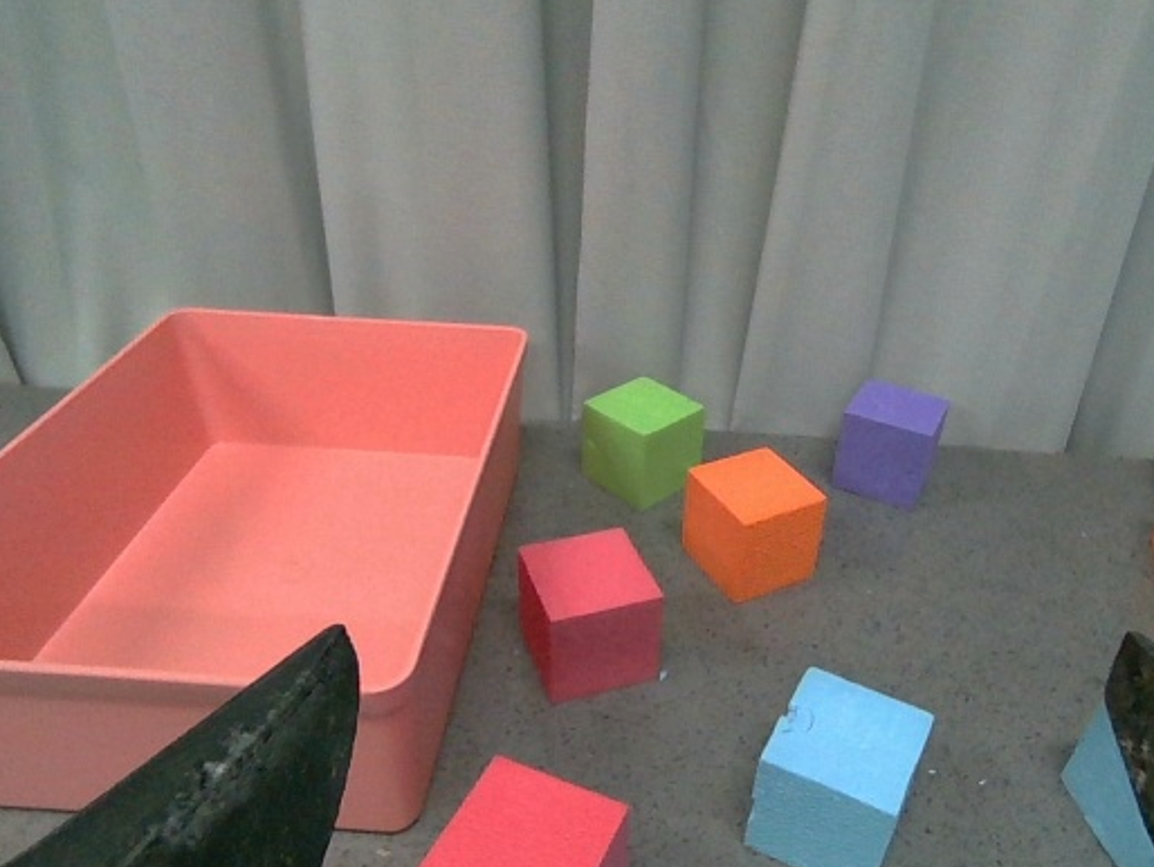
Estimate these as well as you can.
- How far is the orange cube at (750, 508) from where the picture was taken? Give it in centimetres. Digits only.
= 52
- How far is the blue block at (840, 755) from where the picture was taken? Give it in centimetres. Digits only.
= 37
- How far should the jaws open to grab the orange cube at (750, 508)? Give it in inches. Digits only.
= 4
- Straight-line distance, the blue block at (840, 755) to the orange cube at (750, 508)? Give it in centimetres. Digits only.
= 18
